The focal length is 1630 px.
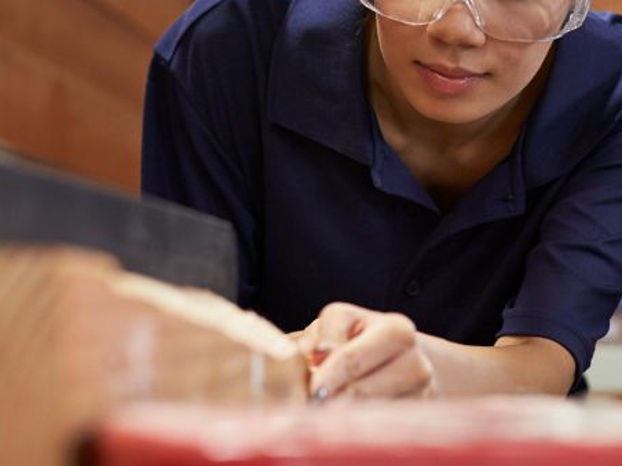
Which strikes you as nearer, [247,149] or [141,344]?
[141,344]

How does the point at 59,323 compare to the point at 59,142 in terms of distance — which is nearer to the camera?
the point at 59,323

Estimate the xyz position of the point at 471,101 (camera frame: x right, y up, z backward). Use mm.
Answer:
(164, 135, -1655)

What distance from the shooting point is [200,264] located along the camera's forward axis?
115 cm

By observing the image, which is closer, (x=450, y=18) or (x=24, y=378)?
(x=24, y=378)

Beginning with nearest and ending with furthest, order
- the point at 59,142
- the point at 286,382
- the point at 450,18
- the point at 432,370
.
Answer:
the point at 286,382
the point at 432,370
the point at 450,18
the point at 59,142

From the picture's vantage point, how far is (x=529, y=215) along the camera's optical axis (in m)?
1.76

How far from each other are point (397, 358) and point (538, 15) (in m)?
0.55

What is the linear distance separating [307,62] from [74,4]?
2136mm

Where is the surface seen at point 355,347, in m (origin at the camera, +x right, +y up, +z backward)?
(0.03, -0.08, -1.15)

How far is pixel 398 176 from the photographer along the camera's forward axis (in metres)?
1.74

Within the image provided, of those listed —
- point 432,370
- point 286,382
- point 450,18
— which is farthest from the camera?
point 450,18

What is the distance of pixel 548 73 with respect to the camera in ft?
5.86

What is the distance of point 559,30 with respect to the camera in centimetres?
163

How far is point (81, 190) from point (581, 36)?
41.4 inches

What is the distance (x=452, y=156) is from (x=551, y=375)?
1.07ft

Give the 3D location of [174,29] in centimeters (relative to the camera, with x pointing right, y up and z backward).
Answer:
(-15, 23, -182)

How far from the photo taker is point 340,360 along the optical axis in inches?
45.2

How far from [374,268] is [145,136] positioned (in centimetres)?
29

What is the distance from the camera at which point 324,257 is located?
1770 millimetres

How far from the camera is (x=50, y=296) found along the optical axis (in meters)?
0.62

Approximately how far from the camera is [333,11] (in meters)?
1.80

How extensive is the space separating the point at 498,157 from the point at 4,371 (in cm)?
122
